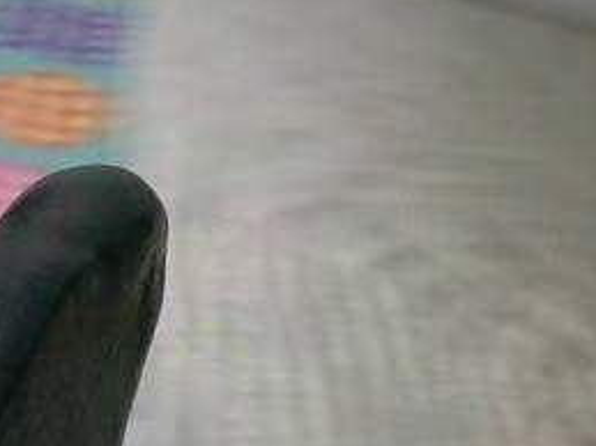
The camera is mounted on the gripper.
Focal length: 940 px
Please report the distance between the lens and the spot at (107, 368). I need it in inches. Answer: Estimated at 3.4 in.
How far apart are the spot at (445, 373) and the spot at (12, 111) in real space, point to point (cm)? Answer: Roughly 41.1 cm in a straight line.
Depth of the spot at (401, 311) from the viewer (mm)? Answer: Somewhere near 699 mm.
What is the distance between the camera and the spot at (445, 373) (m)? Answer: I'd say 0.652 m.
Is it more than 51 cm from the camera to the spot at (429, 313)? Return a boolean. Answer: true
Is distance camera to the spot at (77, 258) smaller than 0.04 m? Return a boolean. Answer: false
